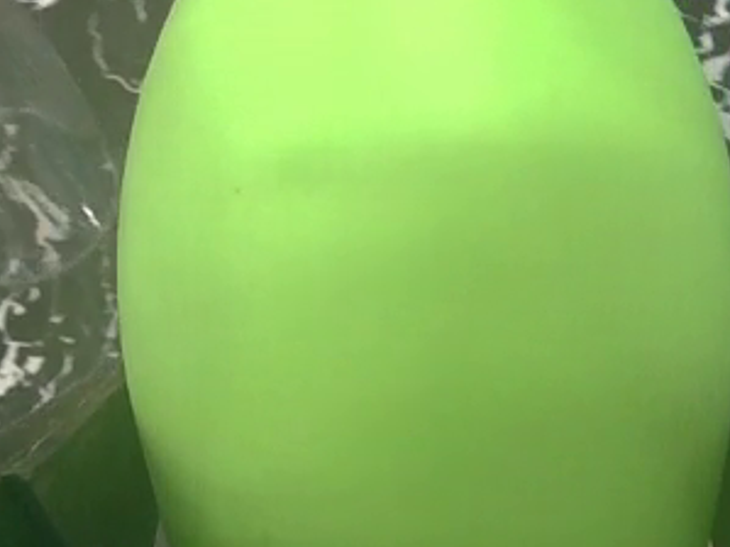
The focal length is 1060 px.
What is the distance between the camera and the surface at (704,543) in mm? Just the number. 119
What is the distance between the camera and the surface at (577,133) in mm? Just the number. 95
What is the distance between the camera and the surface at (81,213) in mm? Just the number. 443
What is the distance between the camera and the surface at (220,76) in mm? Just the number. 99
What is the distance between the camera and the surface at (347,203) in mm? Just the number. 94
What is the distance between the camera and the surface at (509,448) in mm? Just the number. 99
